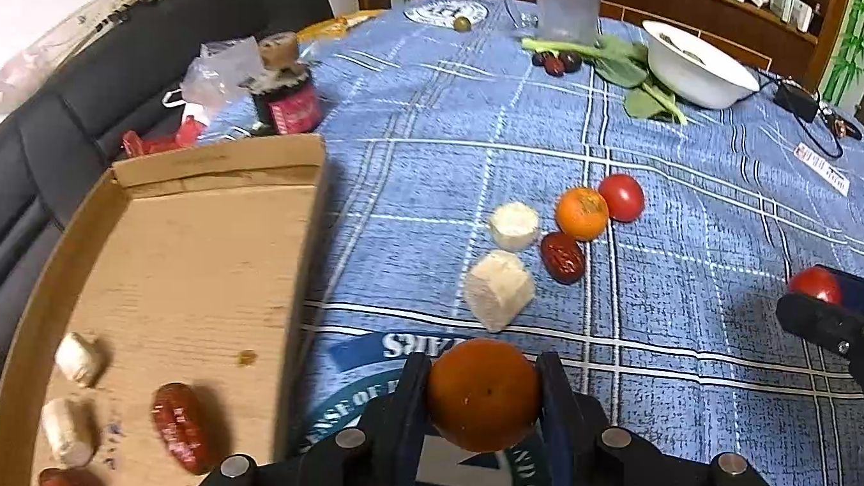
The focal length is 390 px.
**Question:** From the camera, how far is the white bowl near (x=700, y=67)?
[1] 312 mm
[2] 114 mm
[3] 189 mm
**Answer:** 1

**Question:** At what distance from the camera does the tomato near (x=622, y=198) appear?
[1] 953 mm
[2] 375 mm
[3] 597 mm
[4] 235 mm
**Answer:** 4

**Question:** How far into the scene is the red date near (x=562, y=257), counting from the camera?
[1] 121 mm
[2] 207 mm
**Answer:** 2

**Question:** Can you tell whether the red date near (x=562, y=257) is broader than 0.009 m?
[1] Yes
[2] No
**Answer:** 1

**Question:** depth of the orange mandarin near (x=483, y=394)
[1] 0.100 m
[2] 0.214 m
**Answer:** 1

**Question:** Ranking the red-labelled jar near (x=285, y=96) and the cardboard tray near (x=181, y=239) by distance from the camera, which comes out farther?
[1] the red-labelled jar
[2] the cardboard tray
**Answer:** 1

